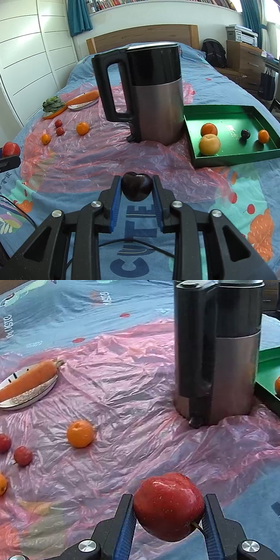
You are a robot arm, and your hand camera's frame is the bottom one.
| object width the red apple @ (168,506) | 3.2 centimeters |
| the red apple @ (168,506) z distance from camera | 10.1 centimeters |
